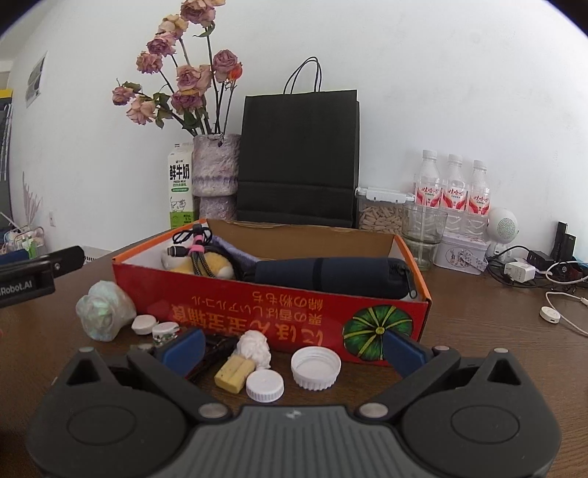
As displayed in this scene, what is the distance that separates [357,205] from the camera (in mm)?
531

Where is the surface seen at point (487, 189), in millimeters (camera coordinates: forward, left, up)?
(481, -428, 171)

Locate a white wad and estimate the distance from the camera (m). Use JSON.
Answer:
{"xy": [255, 349], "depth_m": 0.223}

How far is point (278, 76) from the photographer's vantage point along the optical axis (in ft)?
1.87

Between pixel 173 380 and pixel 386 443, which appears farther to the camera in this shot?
pixel 173 380

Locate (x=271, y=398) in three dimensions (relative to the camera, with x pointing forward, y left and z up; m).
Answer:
(0.191, 0.018, -0.101)

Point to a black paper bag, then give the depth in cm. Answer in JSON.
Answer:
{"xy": [300, 158], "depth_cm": 52.6}

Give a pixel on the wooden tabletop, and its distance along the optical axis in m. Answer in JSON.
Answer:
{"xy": [478, 331], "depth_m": 0.277}

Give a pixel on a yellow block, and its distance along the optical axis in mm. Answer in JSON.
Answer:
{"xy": [235, 371], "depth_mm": 206}

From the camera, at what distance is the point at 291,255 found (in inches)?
18.06

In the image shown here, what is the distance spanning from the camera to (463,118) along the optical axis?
477mm

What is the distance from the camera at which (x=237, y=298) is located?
0.763ft

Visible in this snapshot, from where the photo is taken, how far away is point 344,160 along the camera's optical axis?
19.49 inches

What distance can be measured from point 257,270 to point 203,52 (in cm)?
77.0

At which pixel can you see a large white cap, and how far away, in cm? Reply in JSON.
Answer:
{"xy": [316, 368], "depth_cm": 21.1}

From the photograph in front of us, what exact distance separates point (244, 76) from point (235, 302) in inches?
25.52

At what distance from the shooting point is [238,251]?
0.32 metres

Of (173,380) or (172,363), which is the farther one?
(172,363)

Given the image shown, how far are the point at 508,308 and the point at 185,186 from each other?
747mm

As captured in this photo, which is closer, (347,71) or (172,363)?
(172,363)

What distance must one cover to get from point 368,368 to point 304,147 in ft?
1.44

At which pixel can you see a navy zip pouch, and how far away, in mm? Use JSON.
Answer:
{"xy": [331, 278], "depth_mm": 206}

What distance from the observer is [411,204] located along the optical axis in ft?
1.60
